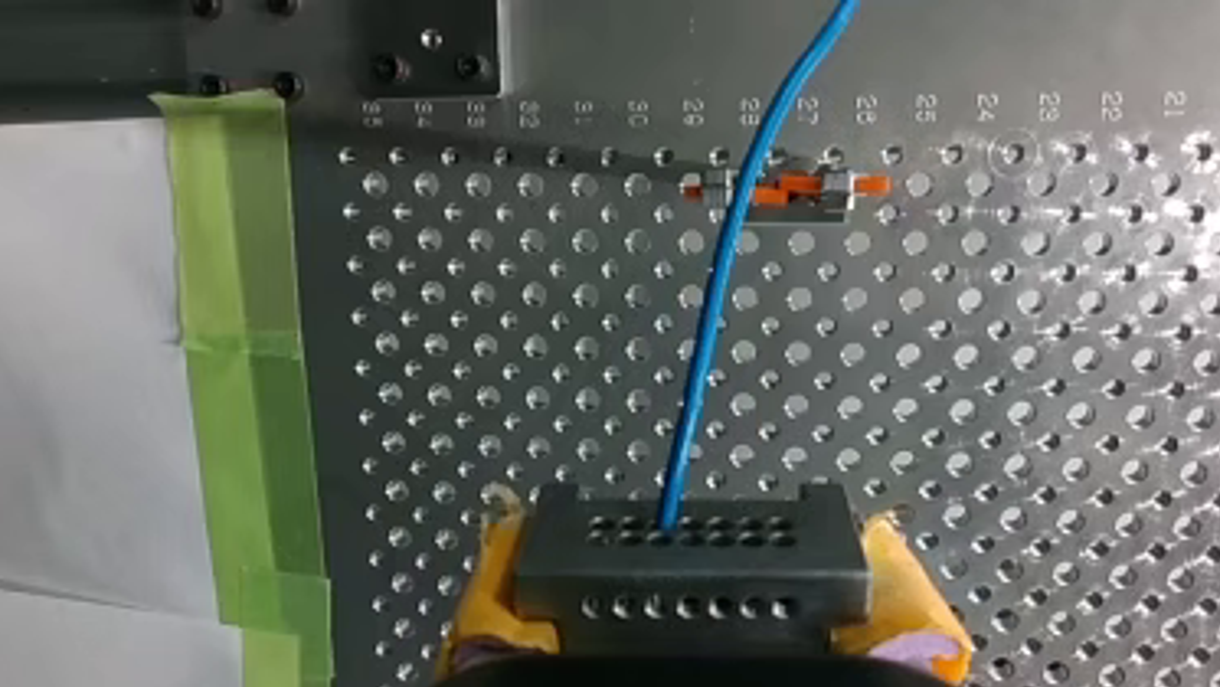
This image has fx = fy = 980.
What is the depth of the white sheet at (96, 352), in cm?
41.3
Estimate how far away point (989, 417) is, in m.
0.36
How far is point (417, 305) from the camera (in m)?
0.38
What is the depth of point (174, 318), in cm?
39.6
